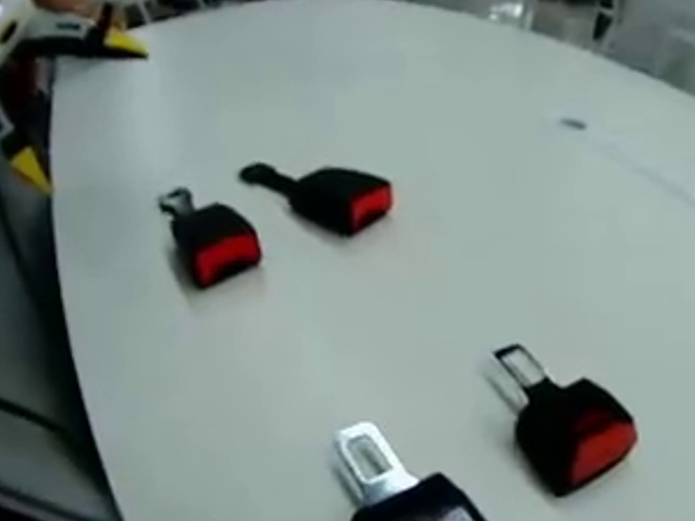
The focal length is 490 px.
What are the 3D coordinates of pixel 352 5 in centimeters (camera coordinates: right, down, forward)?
(-1.4, -85.2, 148.0)

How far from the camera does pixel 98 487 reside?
0.692 ft

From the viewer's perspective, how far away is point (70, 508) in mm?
180

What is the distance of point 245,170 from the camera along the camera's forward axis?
46.0 cm

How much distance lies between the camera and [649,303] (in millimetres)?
306

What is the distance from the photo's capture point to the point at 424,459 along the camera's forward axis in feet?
0.72

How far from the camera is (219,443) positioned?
0.755 feet

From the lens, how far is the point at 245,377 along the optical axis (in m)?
0.26

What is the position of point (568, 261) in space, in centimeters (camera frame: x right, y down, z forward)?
(16.4, -0.4, 34.3)

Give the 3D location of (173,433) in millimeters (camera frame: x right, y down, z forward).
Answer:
(-94, 86, 235)

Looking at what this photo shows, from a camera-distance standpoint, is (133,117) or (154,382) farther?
(133,117)

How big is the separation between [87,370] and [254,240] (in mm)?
140

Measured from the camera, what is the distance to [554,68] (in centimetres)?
85.2

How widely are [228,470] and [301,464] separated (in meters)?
0.04

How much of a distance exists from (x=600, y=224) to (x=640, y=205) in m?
0.08

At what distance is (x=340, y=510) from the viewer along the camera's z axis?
199 millimetres

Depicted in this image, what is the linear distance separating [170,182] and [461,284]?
30.4cm

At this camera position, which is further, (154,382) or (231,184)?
(231,184)

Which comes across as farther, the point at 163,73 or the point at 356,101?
the point at 163,73

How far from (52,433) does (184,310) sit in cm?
12.4

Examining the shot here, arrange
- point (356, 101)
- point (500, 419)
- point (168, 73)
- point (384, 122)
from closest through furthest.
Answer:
point (500, 419) < point (384, 122) < point (356, 101) < point (168, 73)

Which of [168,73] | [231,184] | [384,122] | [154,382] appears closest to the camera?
[154,382]

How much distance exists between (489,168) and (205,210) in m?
0.27
